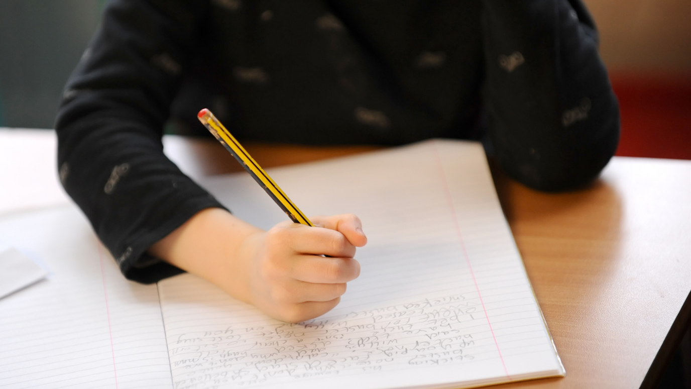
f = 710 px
Query: What depth does the camera see the yellow pencil at? Round it.
Result: The yellow pencil is at a depth of 44 centimeters.
Query: Camera distance of the spot at (142, 8)? Round it.
Result: Along the camera's viewing axis, the spot at (142, 8) is 65 centimeters out.
Query: How far is the spot at (514, 49) from me, looking through this camera? Round it.
Result: As far as I can tell, the spot at (514, 49) is 58 centimeters from the camera.
Query: Give me the range from the camera to the spot at (651, 170). Round it.
Result: The distance between the lens and the spot at (651, 170) is 61 centimeters.
Query: Need depth of the spot at (107, 49) from the camera. Round it.
Result: The camera depth at the spot at (107, 49) is 63 centimeters.
Query: Checking: how far is the spot at (651, 170) from the yellow pencil at pixel (252, 166)? Round it.
Result: A string stretched from the spot at (651, 170) to the yellow pencil at pixel (252, 166) would measure 37 centimeters.
